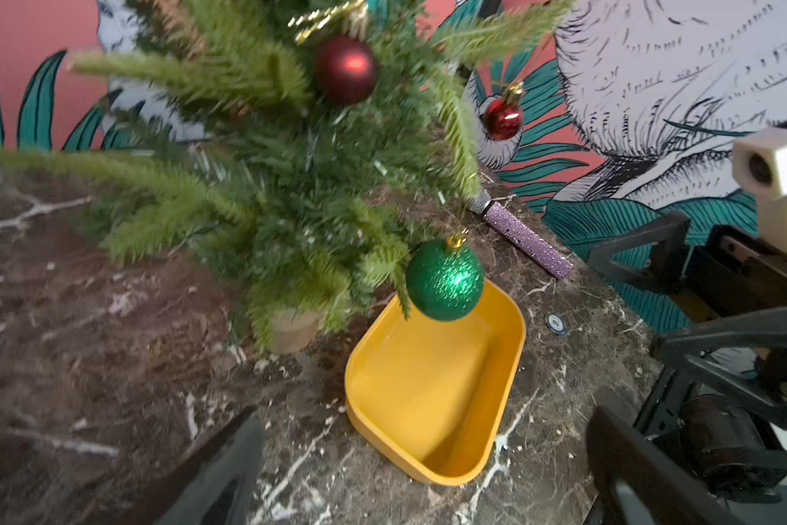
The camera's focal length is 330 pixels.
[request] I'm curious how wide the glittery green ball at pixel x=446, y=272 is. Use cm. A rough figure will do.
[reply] 5 centimetres
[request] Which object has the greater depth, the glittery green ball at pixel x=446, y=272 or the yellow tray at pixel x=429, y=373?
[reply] the yellow tray
